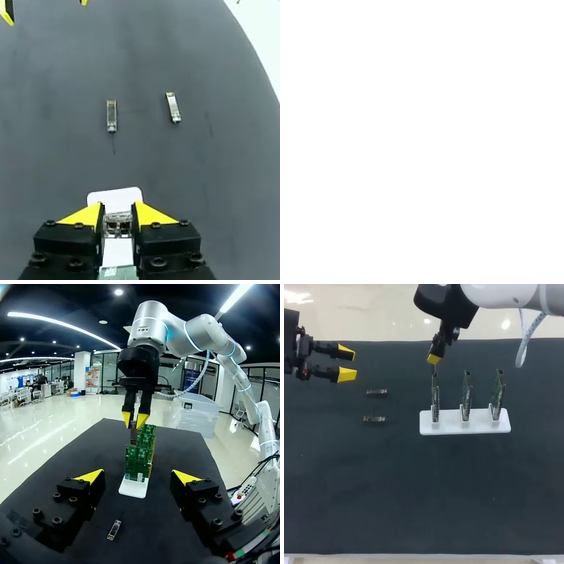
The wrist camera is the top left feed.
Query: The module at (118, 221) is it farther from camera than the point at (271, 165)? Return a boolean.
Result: False
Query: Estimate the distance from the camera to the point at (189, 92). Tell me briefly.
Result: 0.360 m or so.
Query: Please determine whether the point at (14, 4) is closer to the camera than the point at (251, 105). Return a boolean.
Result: False
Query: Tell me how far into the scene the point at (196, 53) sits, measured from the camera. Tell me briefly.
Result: Close to 0.392 m.
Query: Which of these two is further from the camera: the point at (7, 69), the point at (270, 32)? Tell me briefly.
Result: The point at (270, 32) is further away.
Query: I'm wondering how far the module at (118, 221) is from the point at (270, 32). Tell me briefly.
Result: Close to 2.184 m.
